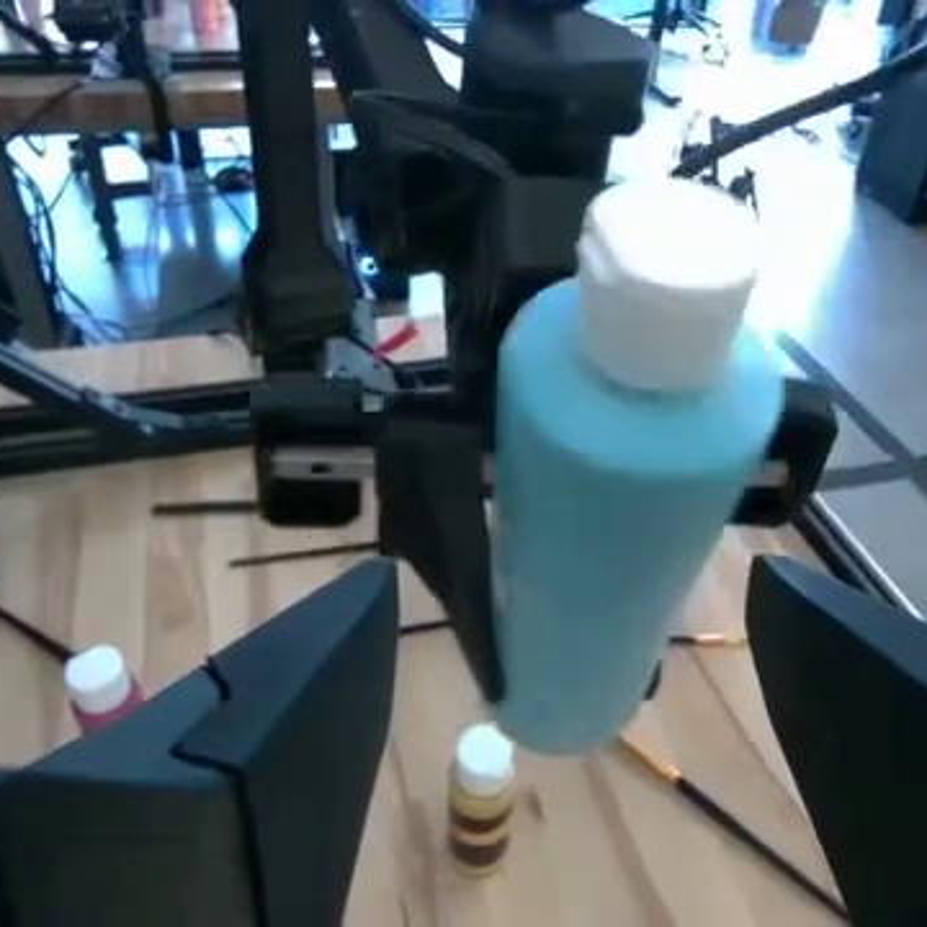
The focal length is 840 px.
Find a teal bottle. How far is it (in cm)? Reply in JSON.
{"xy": [639, 382], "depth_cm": 13.3}
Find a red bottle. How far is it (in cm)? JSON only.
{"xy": [101, 686], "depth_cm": 41.1}
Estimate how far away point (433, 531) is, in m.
0.23
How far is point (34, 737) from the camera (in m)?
0.49
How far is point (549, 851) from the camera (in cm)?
45.7
